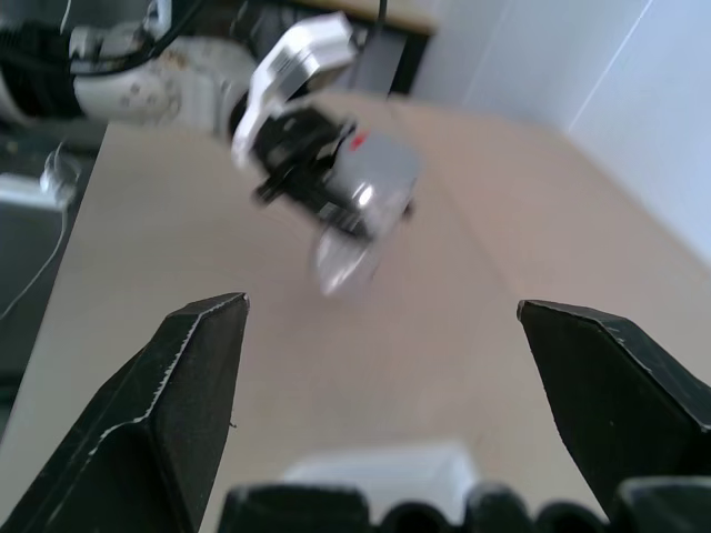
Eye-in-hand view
How far away from the viewer does the point at (193, 351) sit? Reply in plain English. The point at (193, 351) is at a depth of 2.8 in.
For this image, determine the depth of the point at (99, 40). Reply in plain English. The point at (99, 40) appears at a camera distance of 11.9 in.
What's the camera's distance to the point at (109, 80)? Reply in plain English. The point at (109, 80) is at a depth of 11.9 in.
Which object, the point at (274, 71) or the point at (88, 254), has more distance to the camera? Reply in plain English. For the point at (274, 71) versus the point at (88, 254), the deeper object is the point at (88, 254).
farther from camera: the point at (97, 200) or the point at (256, 119)? Reply in plain English. Between the point at (97, 200) and the point at (256, 119), the object deeper in the scene is the point at (97, 200).
What is the distance between the point at (109, 80) and the point at (274, 71), measured point to point? Reply in plain English. The Euclidean distance from the point at (109, 80) to the point at (274, 71) measures 5.2 in.
Distance between the point at (88, 254) and the point at (256, 119) please
Reply in plain English. A string stretched from the point at (88, 254) to the point at (256, 119) would measure 7.2 in.
